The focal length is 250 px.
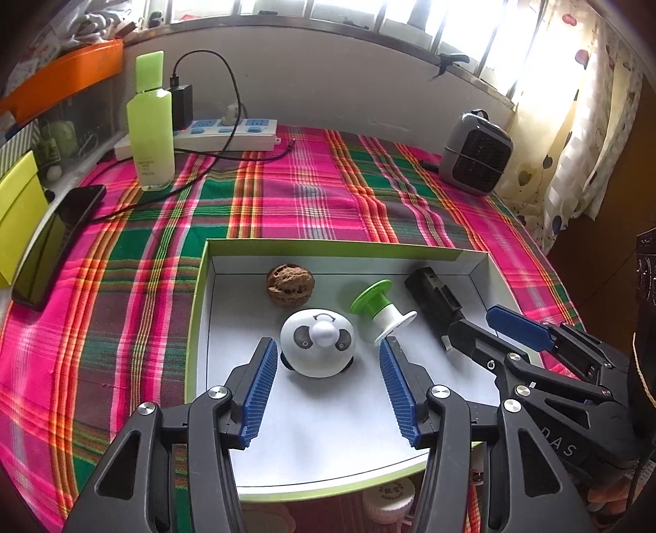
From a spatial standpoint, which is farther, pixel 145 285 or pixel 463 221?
pixel 463 221

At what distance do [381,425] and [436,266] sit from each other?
0.458ft

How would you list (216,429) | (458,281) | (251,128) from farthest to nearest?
(251,128)
(458,281)
(216,429)

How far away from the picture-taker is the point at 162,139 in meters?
0.186

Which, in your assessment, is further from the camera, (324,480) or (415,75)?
(415,75)

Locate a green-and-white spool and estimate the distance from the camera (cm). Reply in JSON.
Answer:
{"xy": [379, 309], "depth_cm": 15.4}

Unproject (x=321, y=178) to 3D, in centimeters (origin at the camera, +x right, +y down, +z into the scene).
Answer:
(-0.8, -11.9, 28.3)

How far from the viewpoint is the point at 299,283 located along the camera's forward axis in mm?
153

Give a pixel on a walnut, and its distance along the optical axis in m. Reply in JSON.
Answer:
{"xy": [290, 285], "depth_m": 0.151}

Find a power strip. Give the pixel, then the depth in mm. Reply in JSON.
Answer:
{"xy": [225, 133], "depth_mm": 274}

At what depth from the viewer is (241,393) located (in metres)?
0.077

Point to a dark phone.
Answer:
(57, 241)

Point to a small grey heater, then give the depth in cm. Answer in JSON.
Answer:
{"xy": [476, 151], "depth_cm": 30.9}

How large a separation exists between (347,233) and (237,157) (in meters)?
0.183

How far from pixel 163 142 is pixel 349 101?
0.393m

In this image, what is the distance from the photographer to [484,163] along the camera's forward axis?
31.9 centimetres

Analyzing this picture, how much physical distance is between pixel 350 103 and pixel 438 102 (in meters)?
0.211

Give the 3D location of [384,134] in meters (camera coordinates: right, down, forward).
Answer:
(0.128, -0.328, 0.497)

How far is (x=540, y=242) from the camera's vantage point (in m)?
0.472

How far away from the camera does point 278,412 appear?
12.6cm

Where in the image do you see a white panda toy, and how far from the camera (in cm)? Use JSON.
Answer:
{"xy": [318, 348], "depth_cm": 13.7}

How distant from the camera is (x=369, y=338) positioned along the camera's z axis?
167 mm

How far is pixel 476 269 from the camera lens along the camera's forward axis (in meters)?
0.220
